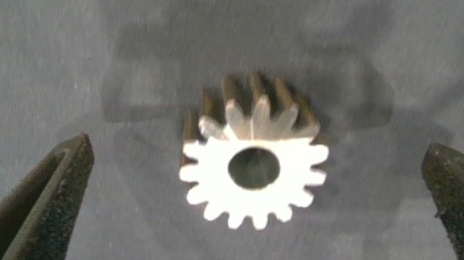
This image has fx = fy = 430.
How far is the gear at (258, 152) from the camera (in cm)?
12.5
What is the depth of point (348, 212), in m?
0.164
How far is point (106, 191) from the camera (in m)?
0.154
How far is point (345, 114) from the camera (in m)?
0.143
